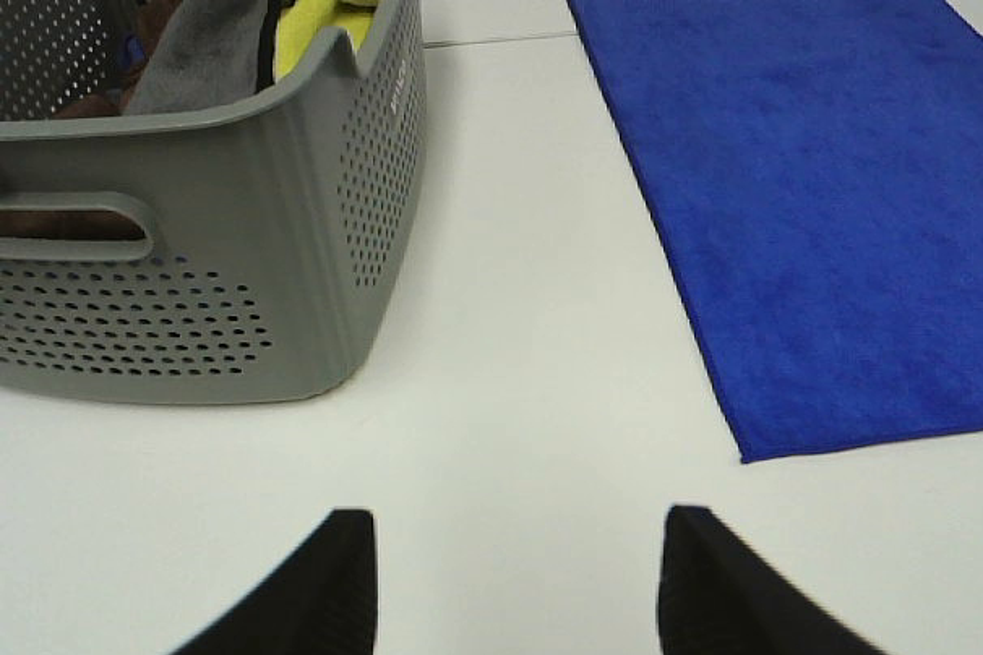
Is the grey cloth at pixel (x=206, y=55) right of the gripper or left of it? left
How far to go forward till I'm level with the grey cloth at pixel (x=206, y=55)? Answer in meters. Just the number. 0.354
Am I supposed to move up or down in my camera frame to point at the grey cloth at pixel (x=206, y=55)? up
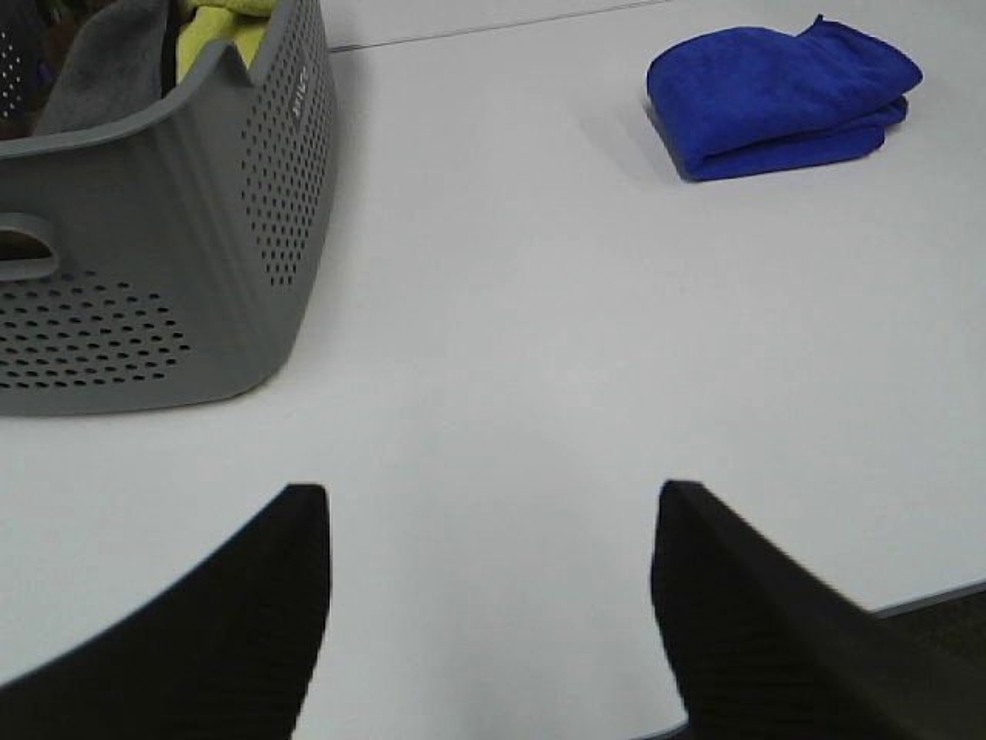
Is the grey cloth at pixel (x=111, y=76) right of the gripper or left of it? left
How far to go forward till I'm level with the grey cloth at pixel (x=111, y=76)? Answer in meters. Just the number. 0.341
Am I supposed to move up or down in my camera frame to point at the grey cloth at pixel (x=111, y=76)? up
